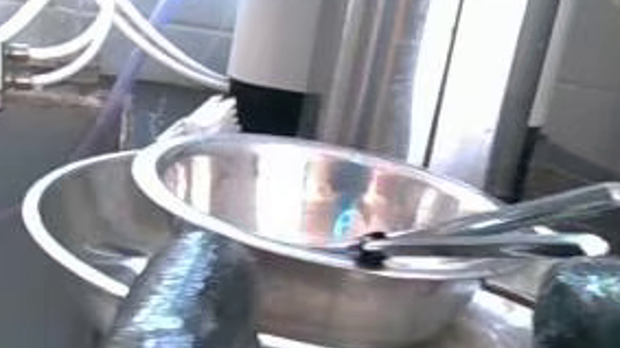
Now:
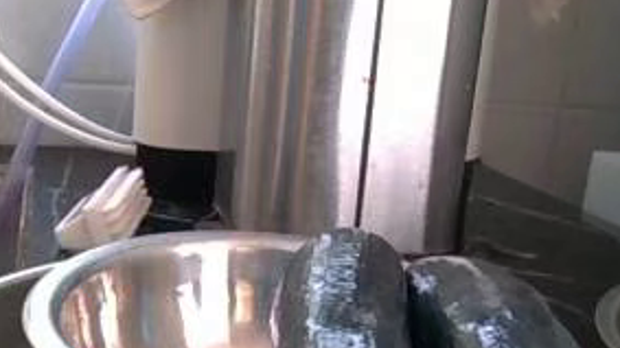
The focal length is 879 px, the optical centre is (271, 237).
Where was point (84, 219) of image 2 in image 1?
[184, 131]
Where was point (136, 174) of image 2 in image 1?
[230, 102]
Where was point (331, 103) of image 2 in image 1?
[416, 49]
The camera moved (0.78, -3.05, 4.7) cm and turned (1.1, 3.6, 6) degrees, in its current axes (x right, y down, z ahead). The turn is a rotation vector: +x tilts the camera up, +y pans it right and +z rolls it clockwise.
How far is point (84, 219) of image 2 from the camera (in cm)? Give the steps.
In image 1: (184, 131)
Lens distortion: small
Corrected for the turn = (184, 131) rotated by (-1.1, -3.6, -6) degrees = (118, 160)
Shift in y = 160 - 219 = -59 px
Pixels from centre = 160 - 237 = -77 px
Depth = (focal length * move down - pixels from centre * move ahead) / shift = (879 * (-3.05) - (-77) * 4.7) / (-59) = (-2680.95 - (-361.9)) / (-59) = -2319.05 / (-59) = 39.3 cm
